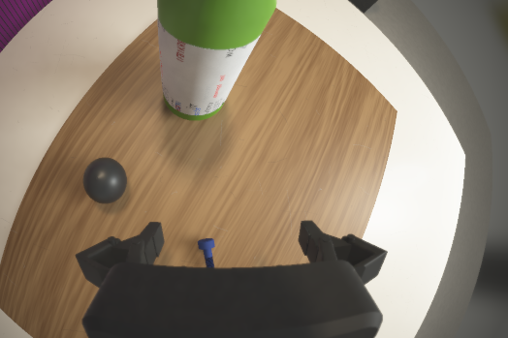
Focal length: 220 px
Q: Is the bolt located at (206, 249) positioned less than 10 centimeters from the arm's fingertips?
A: yes
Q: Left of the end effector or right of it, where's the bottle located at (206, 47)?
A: That's left.
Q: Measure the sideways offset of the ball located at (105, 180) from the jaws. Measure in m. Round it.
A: Should be 0.10 meters left.
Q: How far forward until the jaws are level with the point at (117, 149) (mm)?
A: The point at (117, 149) is 81 millimeters ahead.
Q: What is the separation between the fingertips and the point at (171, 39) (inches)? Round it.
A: Approximately 5 inches.
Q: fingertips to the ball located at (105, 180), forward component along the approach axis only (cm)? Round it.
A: Looks like 3 centimeters.
